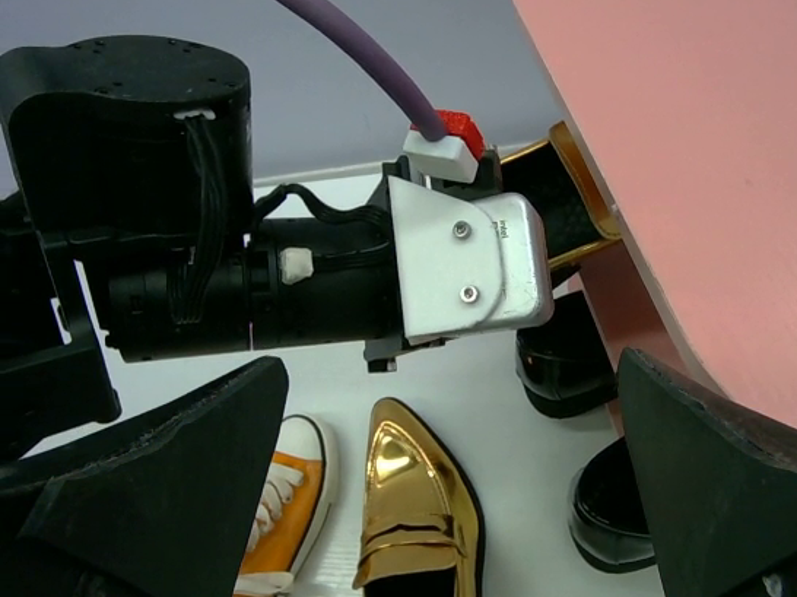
As viewed by the camera, the orange sneaker at (299, 488) sits, relative to the gripper fingers, on the left.
The correct sideways move for the gripper to avoid the shiny gold loafer at (419, 572) is to the right.
Looking at the gripper, you'd find the glossy black shoe at (610, 539) off to the right in this shot.
